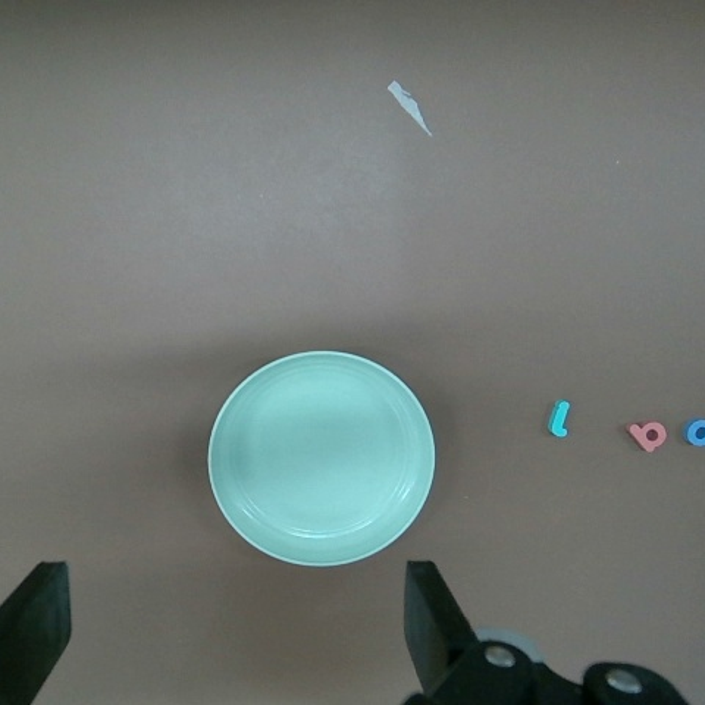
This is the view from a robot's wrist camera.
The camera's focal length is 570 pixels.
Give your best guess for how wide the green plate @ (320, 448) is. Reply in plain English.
The real width of the green plate @ (320, 448) is roughly 7.7 inches.
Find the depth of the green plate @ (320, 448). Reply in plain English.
From the lens, the green plate @ (320, 448) is about 20.3 inches away.
